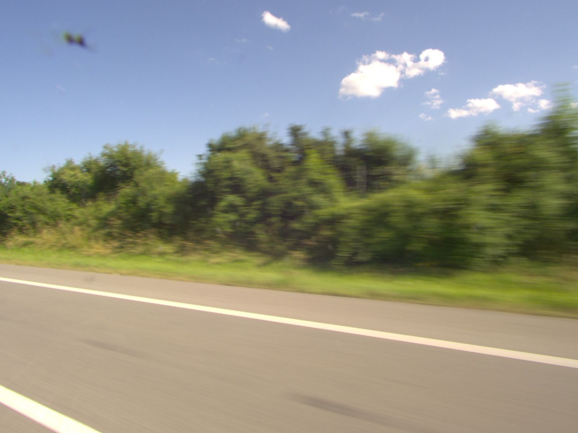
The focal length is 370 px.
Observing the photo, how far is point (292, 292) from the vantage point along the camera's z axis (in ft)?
28.3

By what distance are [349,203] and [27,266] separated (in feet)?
43.2

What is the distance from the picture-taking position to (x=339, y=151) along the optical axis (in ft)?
56.0

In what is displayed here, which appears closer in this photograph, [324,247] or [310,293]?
[310,293]

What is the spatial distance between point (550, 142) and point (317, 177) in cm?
700

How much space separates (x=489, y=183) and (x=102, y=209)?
19.1m

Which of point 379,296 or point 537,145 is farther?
point 537,145

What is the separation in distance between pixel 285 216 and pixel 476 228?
22.2 ft

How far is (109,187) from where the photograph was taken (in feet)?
80.9

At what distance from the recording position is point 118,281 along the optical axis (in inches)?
411

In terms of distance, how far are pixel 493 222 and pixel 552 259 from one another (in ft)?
5.47

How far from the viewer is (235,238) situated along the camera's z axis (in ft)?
49.5

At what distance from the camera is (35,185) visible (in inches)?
1190

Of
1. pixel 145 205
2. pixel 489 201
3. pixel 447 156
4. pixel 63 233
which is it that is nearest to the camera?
pixel 489 201

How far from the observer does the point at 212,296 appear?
805 cm

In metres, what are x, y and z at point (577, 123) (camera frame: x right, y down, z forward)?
(7.76, -2.40, 10.31)

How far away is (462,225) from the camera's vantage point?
9.85 metres

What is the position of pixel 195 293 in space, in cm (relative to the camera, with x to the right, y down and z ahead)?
(-218, 173, 855)

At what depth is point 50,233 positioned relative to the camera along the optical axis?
71.2 ft

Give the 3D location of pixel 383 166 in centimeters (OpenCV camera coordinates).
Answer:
(399, -205, 1593)

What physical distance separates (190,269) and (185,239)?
4.15 m

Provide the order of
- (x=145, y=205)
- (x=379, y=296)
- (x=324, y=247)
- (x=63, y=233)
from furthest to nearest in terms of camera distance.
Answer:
(x=63, y=233), (x=145, y=205), (x=324, y=247), (x=379, y=296)

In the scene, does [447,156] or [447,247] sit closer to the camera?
[447,247]
